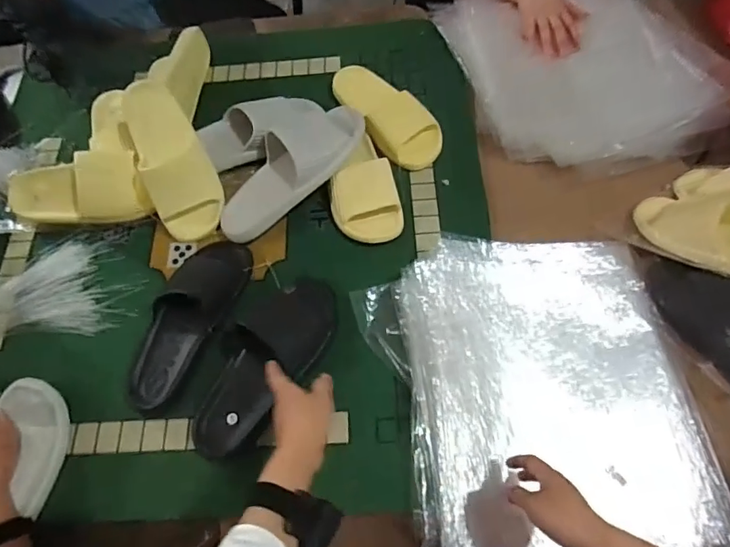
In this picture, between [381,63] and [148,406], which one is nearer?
[148,406]

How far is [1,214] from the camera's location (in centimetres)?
80.0

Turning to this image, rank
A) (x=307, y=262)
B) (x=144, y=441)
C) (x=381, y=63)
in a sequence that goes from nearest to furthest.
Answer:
(x=144, y=441) → (x=307, y=262) → (x=381, y=63)

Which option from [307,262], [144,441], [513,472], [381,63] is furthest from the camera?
[381,63]

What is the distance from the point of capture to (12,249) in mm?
797

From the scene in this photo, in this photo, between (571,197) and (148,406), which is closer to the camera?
(148,406)

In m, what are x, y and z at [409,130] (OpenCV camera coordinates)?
(0.071, -0.230, 0.810)

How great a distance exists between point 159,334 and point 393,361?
32.3 cm

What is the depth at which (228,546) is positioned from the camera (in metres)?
0.378

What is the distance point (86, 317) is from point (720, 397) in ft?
2.817

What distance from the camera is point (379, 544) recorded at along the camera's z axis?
1.980ft

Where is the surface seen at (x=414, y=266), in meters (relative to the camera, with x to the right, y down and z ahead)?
(0.068, -0.009, 0.688)

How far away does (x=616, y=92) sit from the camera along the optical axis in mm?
816

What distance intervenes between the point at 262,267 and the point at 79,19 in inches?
24.10

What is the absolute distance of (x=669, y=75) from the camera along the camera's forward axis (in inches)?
30.90

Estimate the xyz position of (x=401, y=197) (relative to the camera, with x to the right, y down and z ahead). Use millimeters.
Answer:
(56, -117, 769)

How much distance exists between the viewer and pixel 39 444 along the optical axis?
637 mm

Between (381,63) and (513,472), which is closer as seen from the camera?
(513,472)

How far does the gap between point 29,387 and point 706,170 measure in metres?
1.021

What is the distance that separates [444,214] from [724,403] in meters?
0.435

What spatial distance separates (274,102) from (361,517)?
0.614m

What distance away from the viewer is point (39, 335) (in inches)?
28.31

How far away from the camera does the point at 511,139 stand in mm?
813
